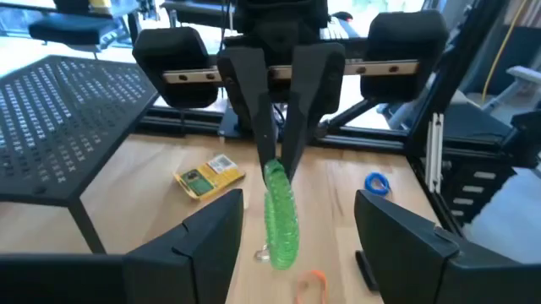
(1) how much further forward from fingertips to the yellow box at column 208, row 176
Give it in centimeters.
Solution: 34.8
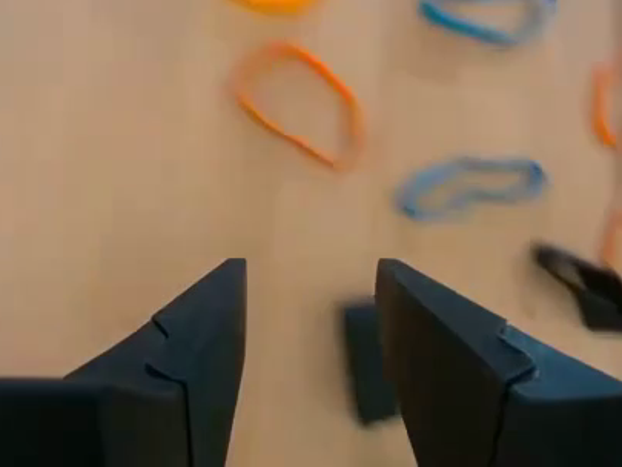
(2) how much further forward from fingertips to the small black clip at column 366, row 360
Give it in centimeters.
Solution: 8.6
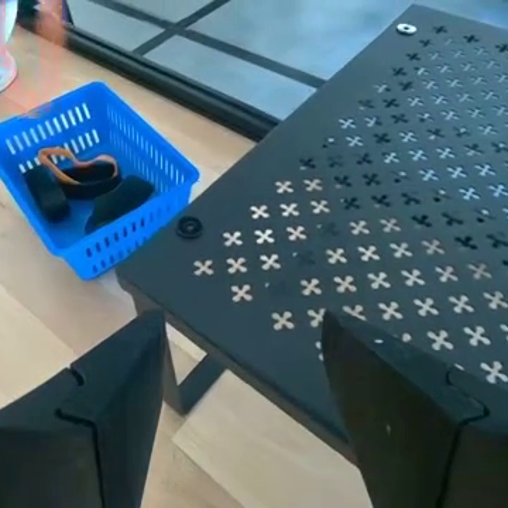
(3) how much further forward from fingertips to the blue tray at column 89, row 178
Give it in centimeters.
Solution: 28.3
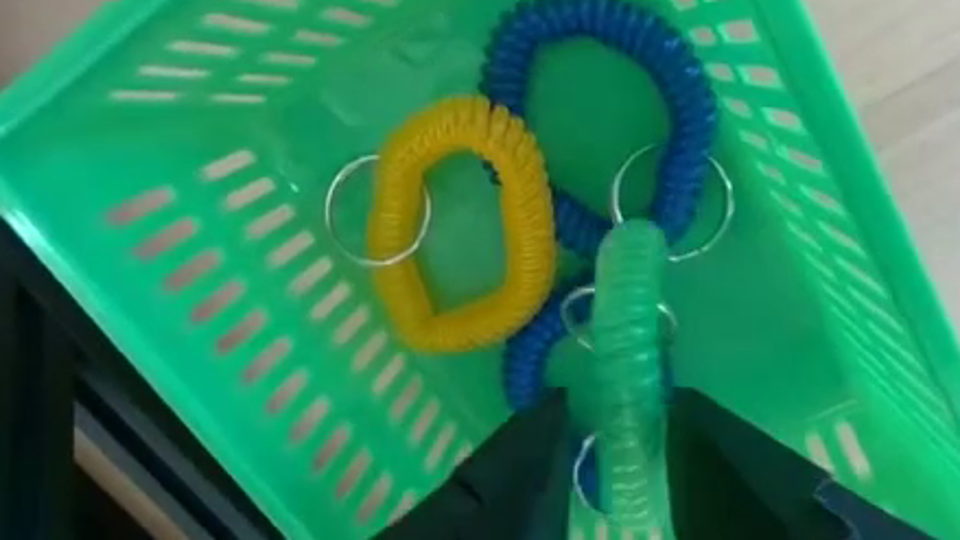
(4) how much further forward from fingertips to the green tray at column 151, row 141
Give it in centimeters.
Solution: 3.0
